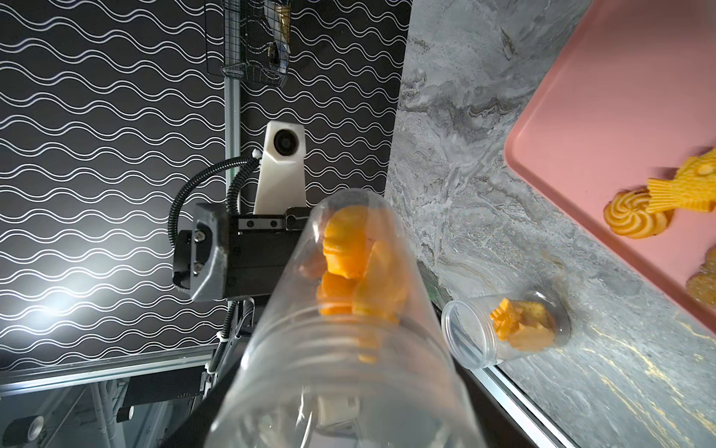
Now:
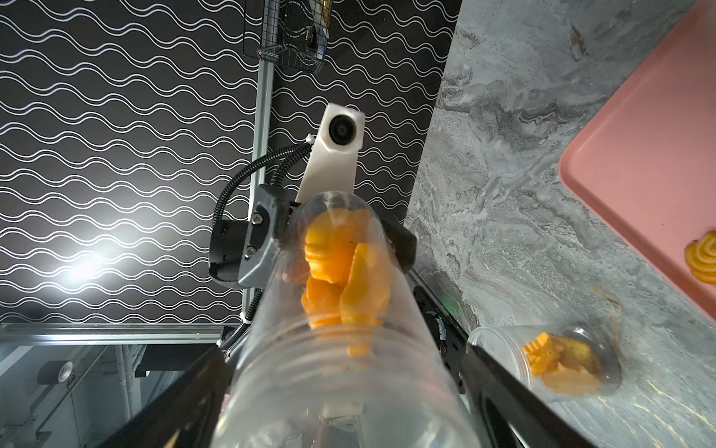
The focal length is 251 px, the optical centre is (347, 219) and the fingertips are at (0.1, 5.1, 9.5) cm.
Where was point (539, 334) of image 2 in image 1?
[501, 300]
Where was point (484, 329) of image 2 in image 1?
[454, 303]
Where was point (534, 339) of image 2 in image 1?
[497, 305]
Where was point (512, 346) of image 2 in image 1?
[479, 315]
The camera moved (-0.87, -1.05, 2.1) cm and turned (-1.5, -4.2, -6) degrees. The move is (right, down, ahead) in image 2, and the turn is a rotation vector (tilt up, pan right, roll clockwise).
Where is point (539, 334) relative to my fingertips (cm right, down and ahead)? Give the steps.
Match in image 1: (501, 300)
Lens distortion: small
Without the rotation = (501, 300) rotated by (1.5, 4.2, 6) degrees = (516, 314)
Shift in x = 516 - 539 = -23 px
Pixels from centre = 516 - 347 = 169 px
Depth = (focal length * move right - pixels from centre * move ahead) / shift = (251 * (-0.87) - 169 * 2.1) / (-23) = (-218.37 - 354.9) / (-23) = -573.27 / (-23) = 24.9 cm
Right of the camera ~ 19.2 cm
Down from the camera ~ 10.7 cm
From the fingertips = (right, down, depth) - fingertips = (19.2, 10.7, 24.9) - (0.1, 5.1, 9.5) = (19.1, 5.6, 15.4) cm
Between the fingers? no
